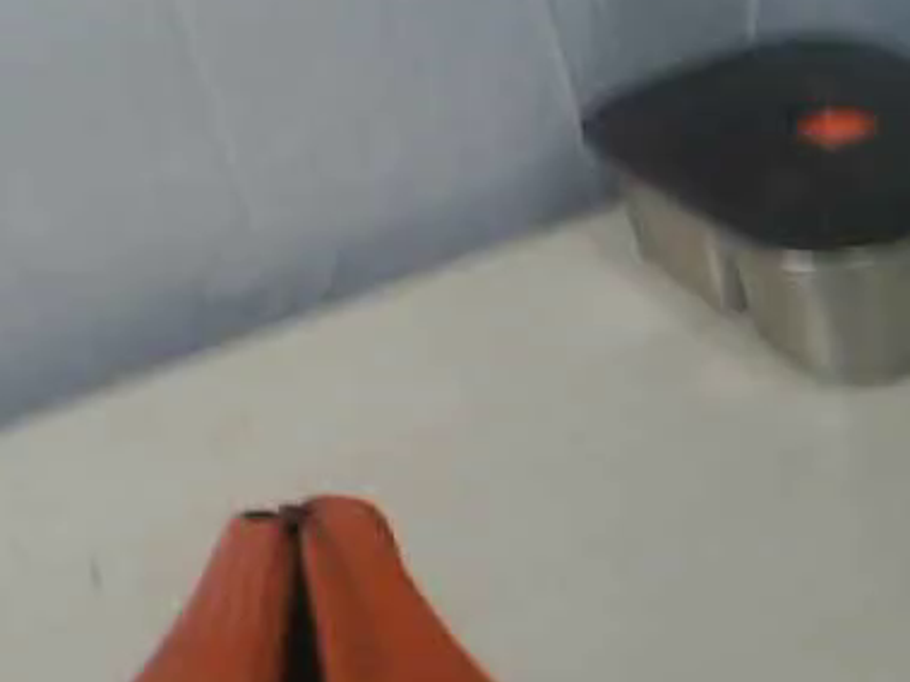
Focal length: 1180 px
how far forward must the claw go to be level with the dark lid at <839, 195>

About 14.6 inches.

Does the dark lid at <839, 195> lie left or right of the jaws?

Right.

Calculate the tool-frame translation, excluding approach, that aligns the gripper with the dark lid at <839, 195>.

Right 9.0 inches, down 2.6 inches.

